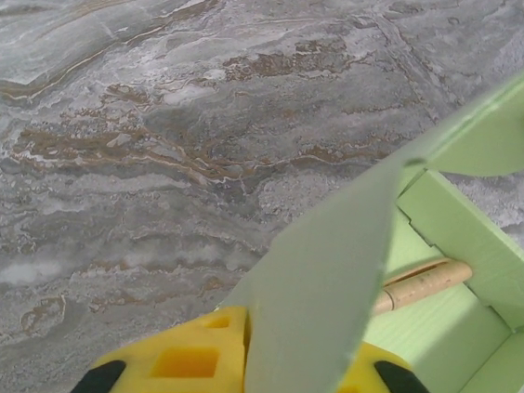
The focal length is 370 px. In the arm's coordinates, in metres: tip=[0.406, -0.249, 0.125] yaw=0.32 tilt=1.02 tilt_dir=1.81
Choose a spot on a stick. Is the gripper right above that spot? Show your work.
Stick: pixel (422, 283)
Where the gripper would land: (223, 372)
Offset right in the image ≈ 0.110 m
Offset up in the image ≈ 0.046 m
Image right, in the arm's axes = (cos(yaw), sin(yaw)) = (cos(0.32), sin(0.32)) = (0.949, 0.315)
Image up, in the arm's axes = (-sin(yaw), cos(yaw)) = (-0.315, 0.949)
Move = offset right * image right + offset up * image up = 0.110 * (0.949, 0.315) + 0.046 * (-0.315, 0.949) = (0.090, 0.078) m
Target = tip + move = (0.406, -0.249) + (0.090, 0.078) = (0.496, -0.171) m
Length of the move = sqrt(0.090^2 + 0.078^2) = 0.119 m
Lined up (within 0.02 m)? 0.119 >= 0.02, so no
